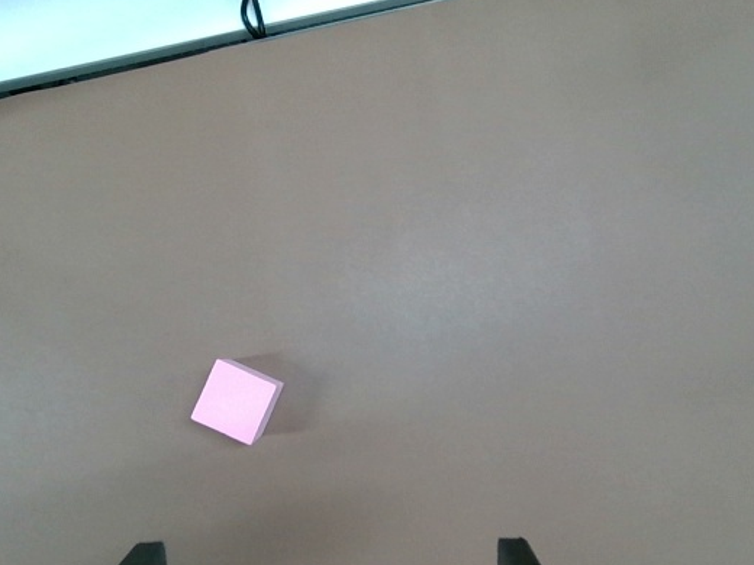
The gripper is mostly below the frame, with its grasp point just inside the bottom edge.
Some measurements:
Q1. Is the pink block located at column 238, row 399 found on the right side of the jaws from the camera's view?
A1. no

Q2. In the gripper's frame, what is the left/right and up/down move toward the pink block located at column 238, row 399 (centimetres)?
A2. 10.6 left, 3.1 down

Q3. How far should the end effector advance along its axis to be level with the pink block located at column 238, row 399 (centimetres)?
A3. 34.1

